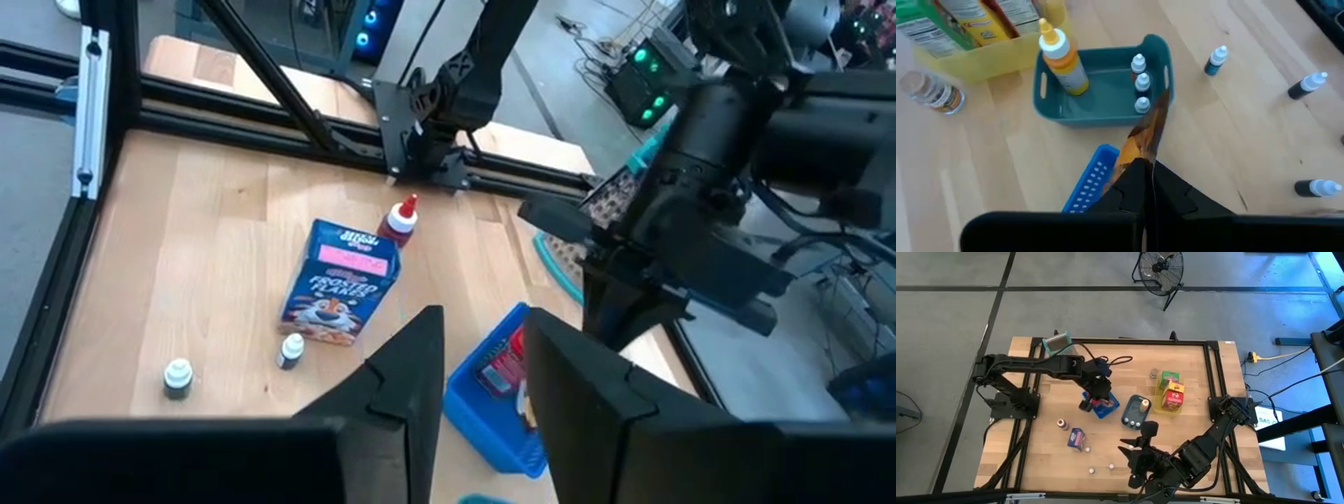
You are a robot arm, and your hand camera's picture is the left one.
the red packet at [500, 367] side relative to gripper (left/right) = Right.
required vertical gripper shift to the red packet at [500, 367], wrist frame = 21.3 cm down.
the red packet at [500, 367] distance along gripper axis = 28.9 cm.
